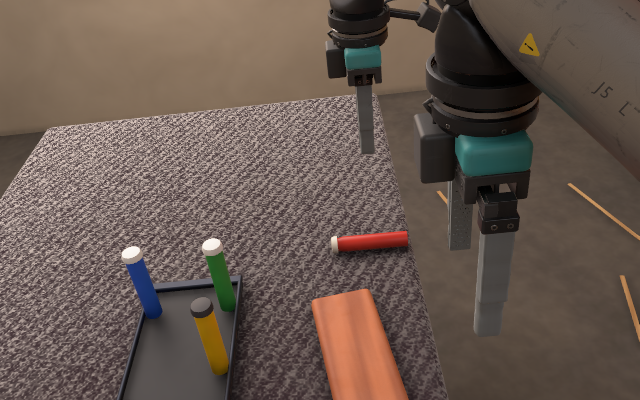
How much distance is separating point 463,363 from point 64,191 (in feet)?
3.642

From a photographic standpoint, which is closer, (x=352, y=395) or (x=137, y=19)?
(x=352, y=395)

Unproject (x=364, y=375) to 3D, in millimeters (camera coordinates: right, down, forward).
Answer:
(50, 197, 671)

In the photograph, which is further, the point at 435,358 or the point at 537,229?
the point at 537,229

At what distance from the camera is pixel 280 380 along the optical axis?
27.54 inches

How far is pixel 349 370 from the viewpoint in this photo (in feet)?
2.227

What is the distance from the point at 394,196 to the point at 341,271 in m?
0.188

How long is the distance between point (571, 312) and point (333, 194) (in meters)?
1.076

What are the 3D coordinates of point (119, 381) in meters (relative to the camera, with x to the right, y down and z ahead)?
(-0.242, 0.219, 0.723)

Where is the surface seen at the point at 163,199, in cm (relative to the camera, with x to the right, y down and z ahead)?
(-26.8, -0.1, 102.4)

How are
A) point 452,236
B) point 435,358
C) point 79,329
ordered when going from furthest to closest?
1. point 79,329
2. point 435,358
3. point 452,236

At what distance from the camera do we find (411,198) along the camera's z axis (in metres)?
2.240

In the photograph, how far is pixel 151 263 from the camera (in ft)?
2.929

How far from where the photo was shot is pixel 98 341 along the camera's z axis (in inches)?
30.66

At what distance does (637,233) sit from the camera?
196.1 centimetres

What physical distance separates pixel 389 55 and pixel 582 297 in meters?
1.494

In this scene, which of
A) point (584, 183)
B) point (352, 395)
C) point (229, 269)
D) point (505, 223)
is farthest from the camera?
point (584, 183)

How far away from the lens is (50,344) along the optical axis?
2.570ft

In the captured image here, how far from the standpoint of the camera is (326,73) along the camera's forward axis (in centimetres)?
285.9

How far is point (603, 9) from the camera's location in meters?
0.263

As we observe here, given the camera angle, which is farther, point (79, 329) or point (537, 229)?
point (537, 229)

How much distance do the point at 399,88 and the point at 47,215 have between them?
2.154 meters

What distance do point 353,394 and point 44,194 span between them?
716mm
